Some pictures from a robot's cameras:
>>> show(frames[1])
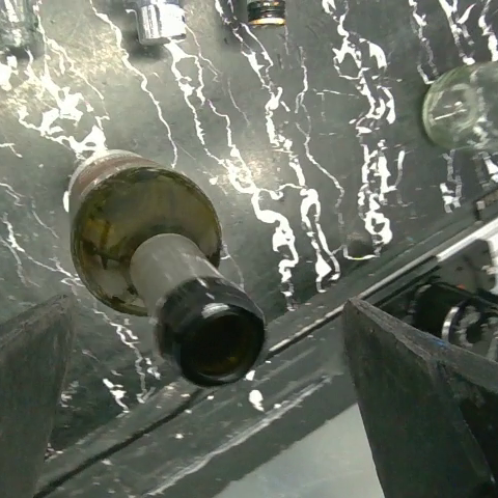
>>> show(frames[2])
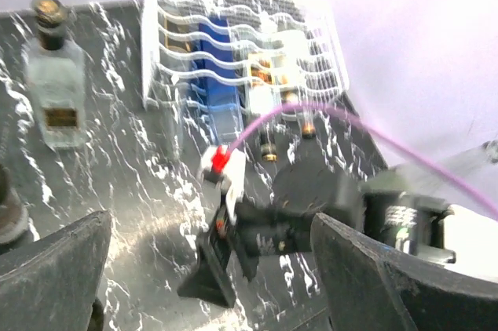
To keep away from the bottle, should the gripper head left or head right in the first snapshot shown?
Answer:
right
